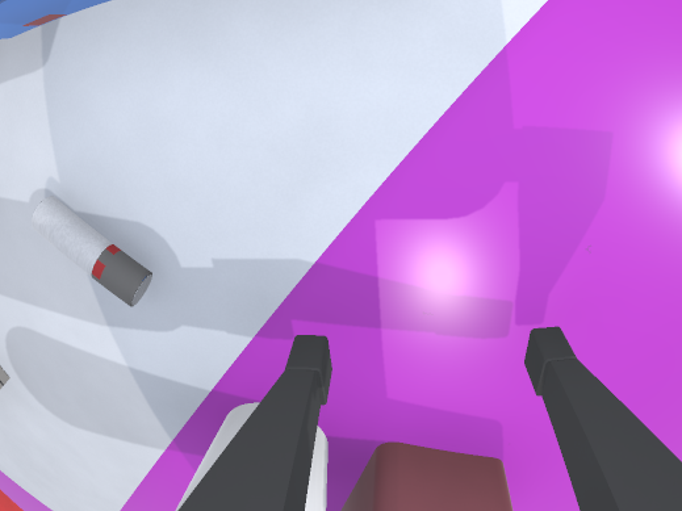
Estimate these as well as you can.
To aim the arm at the bin @ x=427, y=503, jog it 0 cm to the right and 7 cm down.
To aim the arm at the battery @ x=91, y=251, jog it 11 cm to the left and 3 cm up.
To aim the arm at point x=217, y=318, jog it 7 cm to the left and 0 cm up.
